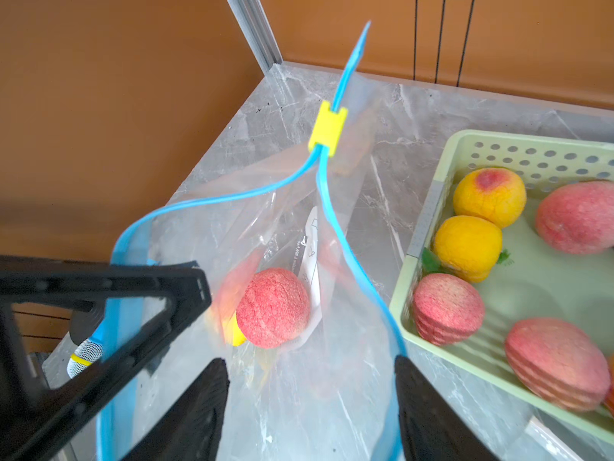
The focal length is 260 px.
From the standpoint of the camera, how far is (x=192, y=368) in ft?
1.163

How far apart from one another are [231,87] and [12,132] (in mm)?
364

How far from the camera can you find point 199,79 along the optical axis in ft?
1.690

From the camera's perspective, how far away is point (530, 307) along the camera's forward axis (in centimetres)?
25.4

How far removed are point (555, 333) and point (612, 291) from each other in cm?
9.8

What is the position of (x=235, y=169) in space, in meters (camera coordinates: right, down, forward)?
(-0.135, -0.107, 0.484)

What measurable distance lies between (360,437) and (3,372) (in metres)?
0.282

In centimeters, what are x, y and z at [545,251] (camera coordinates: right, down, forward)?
(24.9, 2.1, 26.6)

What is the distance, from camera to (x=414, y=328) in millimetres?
255

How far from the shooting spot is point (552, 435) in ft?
0.725

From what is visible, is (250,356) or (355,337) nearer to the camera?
(355,337)

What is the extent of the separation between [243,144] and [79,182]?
0.276 m

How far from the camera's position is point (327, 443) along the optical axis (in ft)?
0.892

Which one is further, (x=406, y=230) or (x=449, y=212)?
(x=406, y=230)

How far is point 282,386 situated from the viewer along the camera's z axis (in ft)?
1.010

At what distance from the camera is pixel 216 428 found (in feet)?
0.287

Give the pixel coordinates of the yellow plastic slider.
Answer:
[328,128]

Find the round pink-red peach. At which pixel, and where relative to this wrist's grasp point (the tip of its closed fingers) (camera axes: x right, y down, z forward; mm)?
(272, 307), offset (-34, 18, 145)

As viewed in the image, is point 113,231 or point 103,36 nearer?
point 103,36
